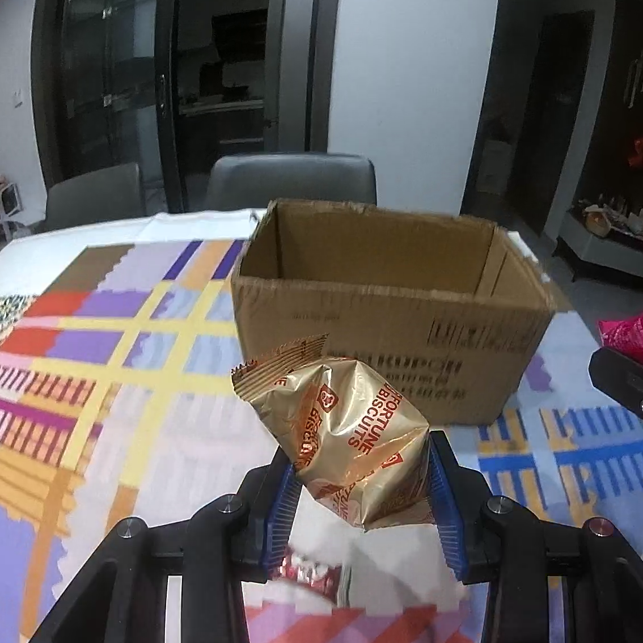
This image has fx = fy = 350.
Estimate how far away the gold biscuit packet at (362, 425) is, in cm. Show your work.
True size: about 3.7 cm
Edges: (296, 472), (403, 396)
Size in pixels = sqrt((403 - 296)^2 + (472 - 396)^2) = 131 px
Depth = focal length * true size / size in pixels = 350 * 3.7 / 131 = 9.9 cm
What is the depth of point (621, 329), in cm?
10.7
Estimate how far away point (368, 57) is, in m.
0.947
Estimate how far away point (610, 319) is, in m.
1.805
